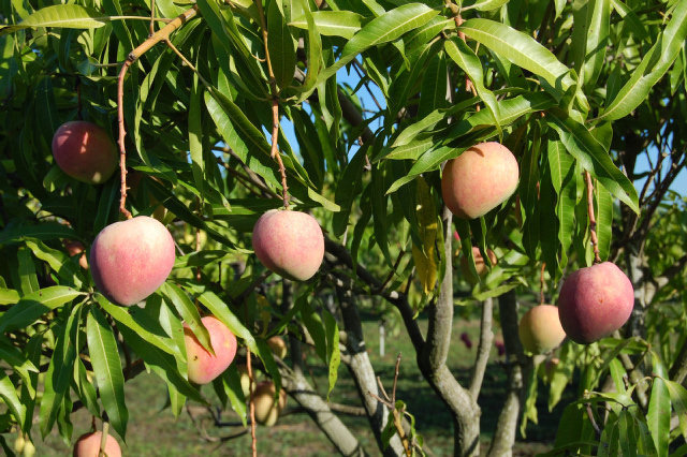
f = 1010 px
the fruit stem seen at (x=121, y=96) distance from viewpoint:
39.5 inches
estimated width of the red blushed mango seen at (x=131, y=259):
3.7 inches
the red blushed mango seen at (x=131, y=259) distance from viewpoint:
40.4 inches
